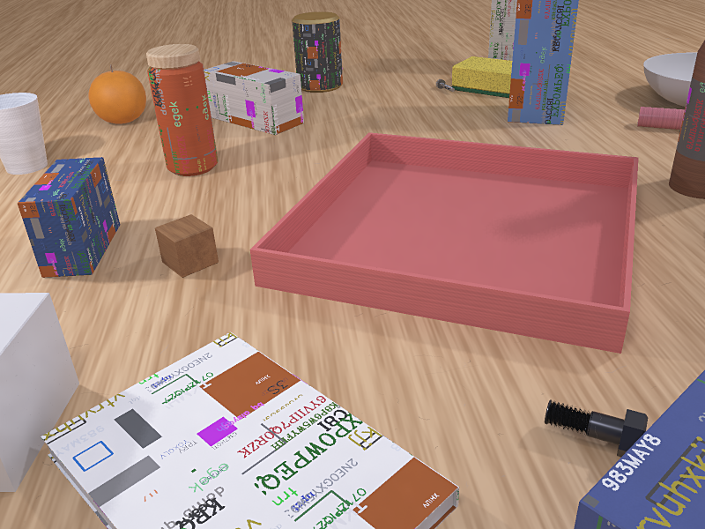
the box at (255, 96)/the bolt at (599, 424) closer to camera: The bolt.
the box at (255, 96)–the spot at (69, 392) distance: 21 inches.
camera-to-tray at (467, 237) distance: 25 inches.
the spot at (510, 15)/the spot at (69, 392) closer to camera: The spot at (69, 392).
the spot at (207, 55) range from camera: 51 inches.
